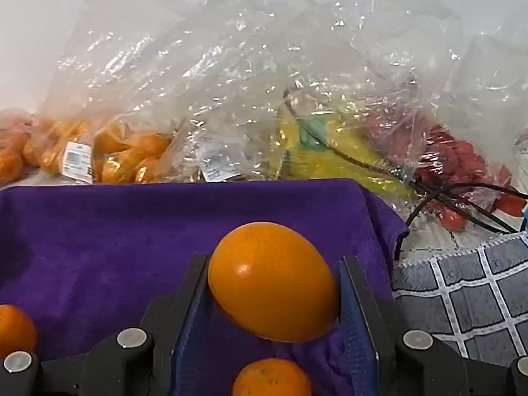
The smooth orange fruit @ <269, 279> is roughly 40 mm across.
